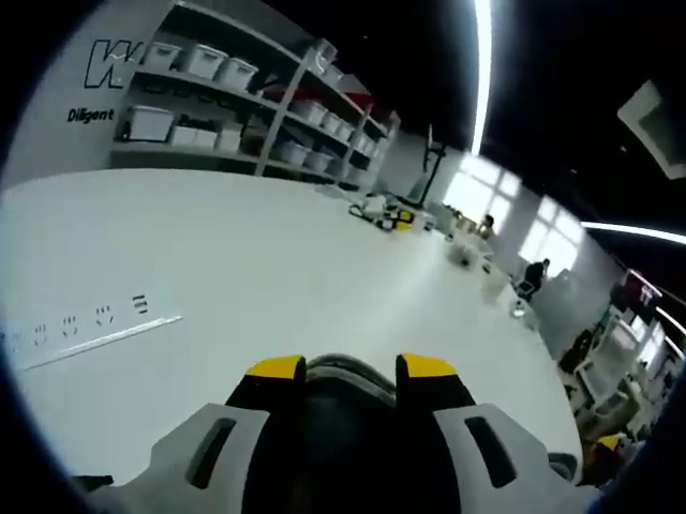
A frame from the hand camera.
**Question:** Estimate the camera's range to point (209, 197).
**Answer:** 0.43 metres

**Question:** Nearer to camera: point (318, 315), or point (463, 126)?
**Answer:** Point (318, 315)

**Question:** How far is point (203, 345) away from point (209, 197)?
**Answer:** 0.40 metres

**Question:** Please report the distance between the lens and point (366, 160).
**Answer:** 4.22 metres

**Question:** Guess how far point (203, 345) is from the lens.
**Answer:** 0.15 metres

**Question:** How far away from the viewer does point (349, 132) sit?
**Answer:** 2.97 metres

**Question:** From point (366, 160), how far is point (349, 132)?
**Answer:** 1.30 metres

